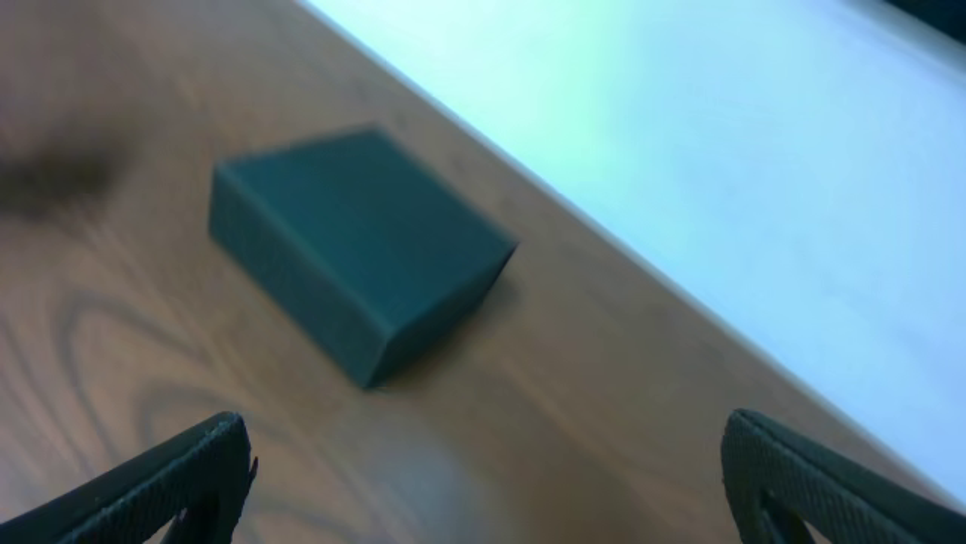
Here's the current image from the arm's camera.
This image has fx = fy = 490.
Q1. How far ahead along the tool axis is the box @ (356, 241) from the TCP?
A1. 282 mm

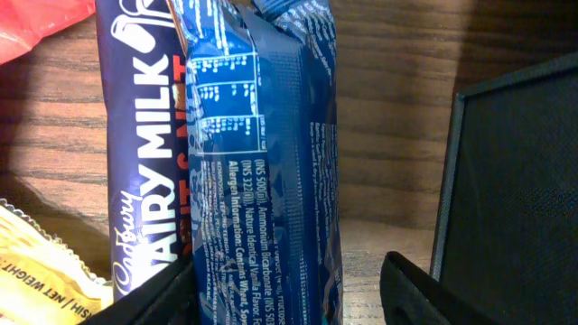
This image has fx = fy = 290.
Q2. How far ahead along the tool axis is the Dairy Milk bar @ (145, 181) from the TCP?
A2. 8 mm

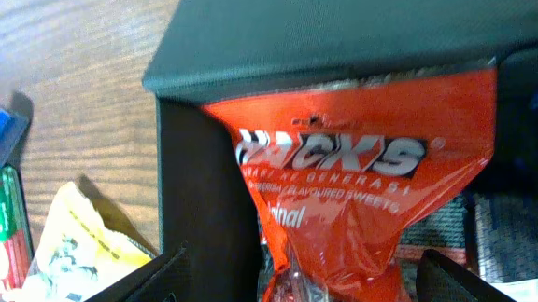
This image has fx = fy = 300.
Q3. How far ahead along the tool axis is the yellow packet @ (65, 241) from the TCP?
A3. 109 mm

